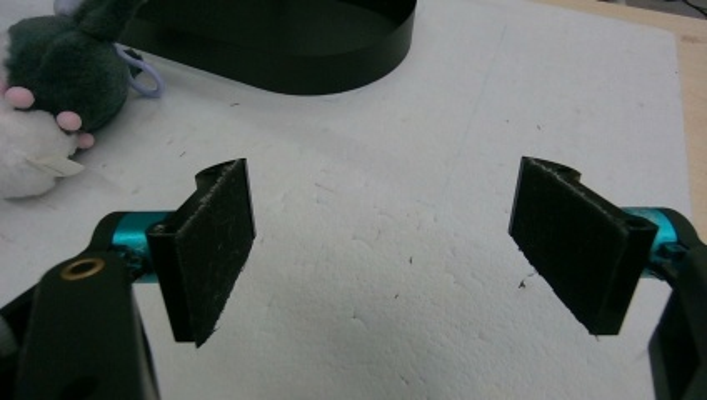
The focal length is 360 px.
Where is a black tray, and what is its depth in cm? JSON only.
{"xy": [292, 45], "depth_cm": 28.1}
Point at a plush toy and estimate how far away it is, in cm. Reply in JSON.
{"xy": [67, 79], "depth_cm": 18.2}
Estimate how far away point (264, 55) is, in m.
0.23
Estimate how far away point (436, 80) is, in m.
0.25
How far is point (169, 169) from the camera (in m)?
0.21
